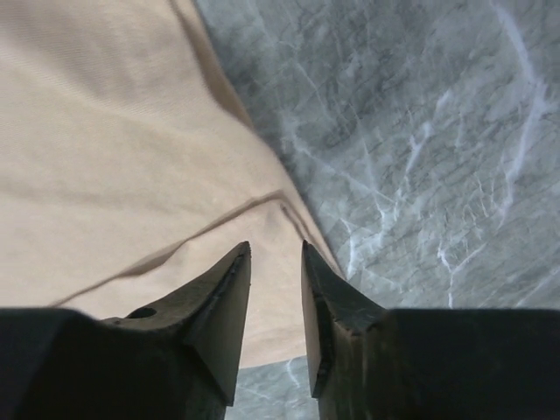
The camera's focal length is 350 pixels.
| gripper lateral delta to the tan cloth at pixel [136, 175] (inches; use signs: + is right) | -2.6 |
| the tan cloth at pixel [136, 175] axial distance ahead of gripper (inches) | 1.3 |
